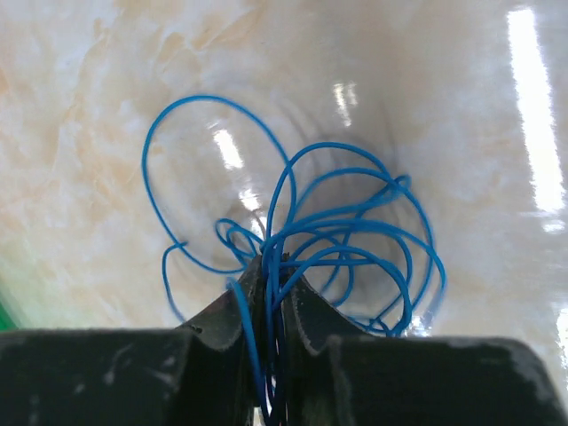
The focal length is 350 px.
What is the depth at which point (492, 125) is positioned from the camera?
0.352 ft

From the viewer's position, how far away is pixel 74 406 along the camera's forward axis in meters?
0.029

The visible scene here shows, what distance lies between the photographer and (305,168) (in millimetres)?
136

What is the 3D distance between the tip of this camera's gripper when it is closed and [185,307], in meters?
0.078

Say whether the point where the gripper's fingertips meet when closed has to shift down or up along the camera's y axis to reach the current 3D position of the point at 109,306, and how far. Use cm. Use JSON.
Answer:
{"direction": "down", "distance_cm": 3.9}

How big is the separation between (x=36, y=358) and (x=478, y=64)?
122 mm

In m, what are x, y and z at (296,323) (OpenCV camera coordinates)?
(0.003, 0.025, 0.079)

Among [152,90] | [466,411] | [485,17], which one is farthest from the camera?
[152,90]

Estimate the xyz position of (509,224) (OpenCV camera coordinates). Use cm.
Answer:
(7.7, 0.3, 11.7)

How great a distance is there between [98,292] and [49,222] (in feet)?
0.173

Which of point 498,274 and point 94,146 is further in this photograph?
point 94,146

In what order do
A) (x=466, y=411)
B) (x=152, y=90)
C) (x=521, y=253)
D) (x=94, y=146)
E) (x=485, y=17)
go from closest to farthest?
1. (x=466, y=411)
2. (x=485, y=17)
3. (x=521, y=253)
4. (x=152, y=90)
5. (x=94, y=146)

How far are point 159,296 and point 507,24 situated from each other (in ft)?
0.652

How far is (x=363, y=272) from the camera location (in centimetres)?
14.6

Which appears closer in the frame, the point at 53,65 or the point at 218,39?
the point at 218,39

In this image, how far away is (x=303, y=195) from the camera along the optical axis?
141mm

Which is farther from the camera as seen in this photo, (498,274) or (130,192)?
(130,192)

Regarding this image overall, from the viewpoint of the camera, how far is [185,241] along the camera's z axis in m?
0.175

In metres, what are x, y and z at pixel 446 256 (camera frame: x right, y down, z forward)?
(0.061, 0.015, 0.130)

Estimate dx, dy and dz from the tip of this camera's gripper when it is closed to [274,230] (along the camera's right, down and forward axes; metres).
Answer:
(0.000, -0.014, 0.004)

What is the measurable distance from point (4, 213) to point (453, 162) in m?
0.262

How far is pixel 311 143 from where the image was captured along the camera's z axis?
0.131 metres

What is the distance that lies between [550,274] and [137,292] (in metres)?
0.203

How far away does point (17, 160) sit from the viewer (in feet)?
0.647

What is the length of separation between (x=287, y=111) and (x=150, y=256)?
0.375ft

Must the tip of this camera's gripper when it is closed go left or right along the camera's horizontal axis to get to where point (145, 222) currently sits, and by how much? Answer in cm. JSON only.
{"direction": "left", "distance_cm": 6.8}

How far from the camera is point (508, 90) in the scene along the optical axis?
102 mm
